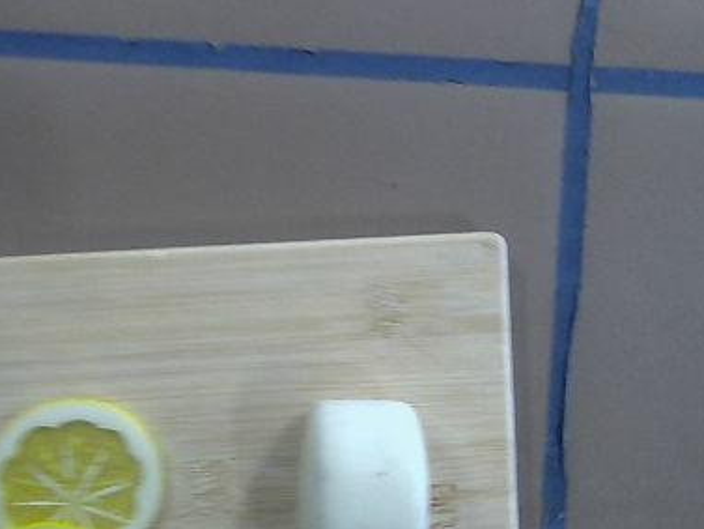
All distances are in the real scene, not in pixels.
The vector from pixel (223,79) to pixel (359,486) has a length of 0.149 m.
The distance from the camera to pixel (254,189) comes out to 0.311 m.
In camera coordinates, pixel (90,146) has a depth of 0.303 m.
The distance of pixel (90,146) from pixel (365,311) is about 0.113 m.
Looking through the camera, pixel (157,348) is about 0.292 m away.
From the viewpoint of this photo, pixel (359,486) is 0.267 m away.
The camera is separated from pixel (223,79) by 0.310 m.
